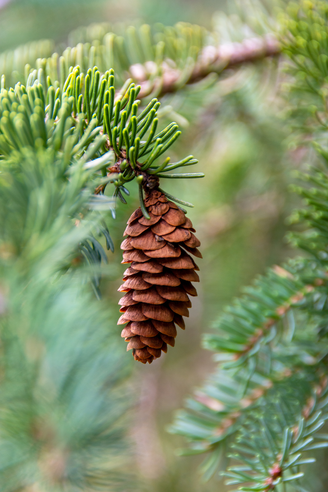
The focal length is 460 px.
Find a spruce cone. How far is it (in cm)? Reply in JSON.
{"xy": [157, 276], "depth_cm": 14.2}
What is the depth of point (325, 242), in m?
0.19
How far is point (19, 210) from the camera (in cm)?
11.7
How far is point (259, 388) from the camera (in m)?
0.21
